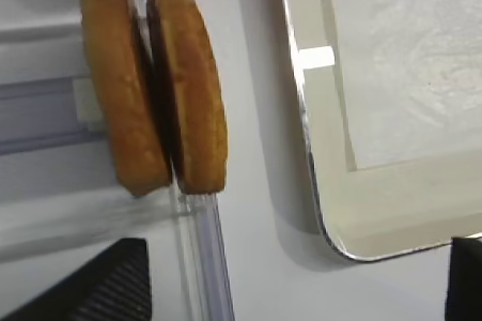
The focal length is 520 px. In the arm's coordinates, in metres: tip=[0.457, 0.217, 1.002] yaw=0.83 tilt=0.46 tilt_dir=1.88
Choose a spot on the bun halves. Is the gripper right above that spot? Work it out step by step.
Bun halves: at (200, 93)
Going straight down, the gripper lands at: (219, 210)
Gap right in the picture ≈ -0.017 m
Gap up in the picture ≈ 0.053 m
Picture right, in the arm's axes = (cos(yaw), sin(yaw)) = (cos(0.83), sin(0.83)) = (0.675, 0.738)
Picture up, in the arm's axes = (-sin(yaw), cos(yaw)) = (-0.738, 0.675)
Move = gap right × picture right + gap up × picture up = -0.017 × (0.675, 0.738) + 0.053 × (-0.738, 0.675) = (-0.051, 0.023) m
Target = tip + move = (0.457, 0.217) + (-0.051, 0.023) = (0.406, 0.240) m
Distance to move = √((-0.051)² + 0.023²) = 0.056 m
Lined up (within 0.02 m)? 0.056 ≥ 0.02, so no
